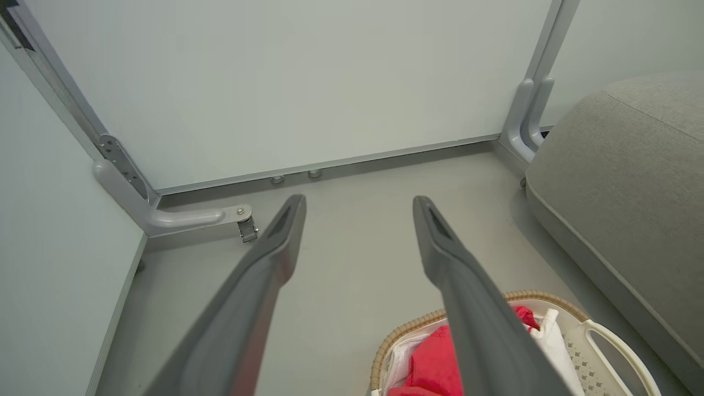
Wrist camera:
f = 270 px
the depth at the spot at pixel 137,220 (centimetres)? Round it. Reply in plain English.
Looking through the camera, the spot at pixel 137,220 is about 47 cm away.

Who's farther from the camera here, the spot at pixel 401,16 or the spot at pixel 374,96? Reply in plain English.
Of the spot at pixel 401,16 and the spot at pixel 374,96, the more distant from the viewpoint is the spot at pixel 374,96.

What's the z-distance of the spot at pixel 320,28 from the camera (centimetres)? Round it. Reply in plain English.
Looking through the camera, the spot at pixel 320,28 is about 47 cm away.

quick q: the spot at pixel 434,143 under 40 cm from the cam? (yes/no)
No.

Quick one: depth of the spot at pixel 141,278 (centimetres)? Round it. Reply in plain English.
In this image, the depth of the spot at pixel 141,278 is roughly 52 cm.

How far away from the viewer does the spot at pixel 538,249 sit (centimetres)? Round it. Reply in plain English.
The scene depth at the spot at pixel 538,249 is 55 cm.

